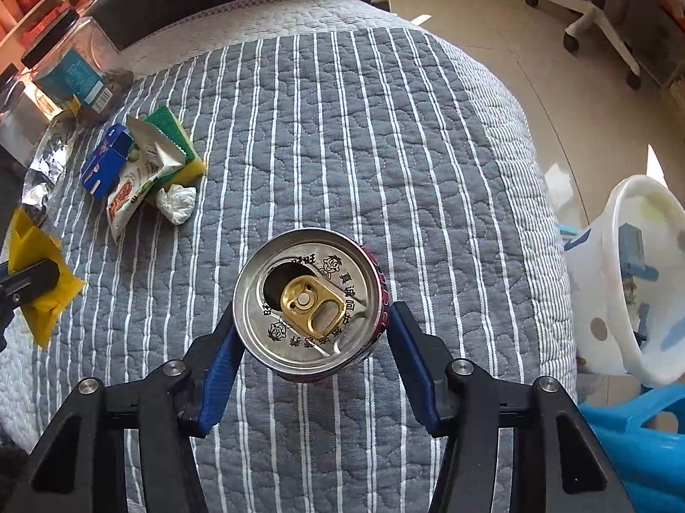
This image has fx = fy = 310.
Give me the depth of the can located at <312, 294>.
Around 3.9 inches.
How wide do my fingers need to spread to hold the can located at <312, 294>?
Around 2.0 inches.
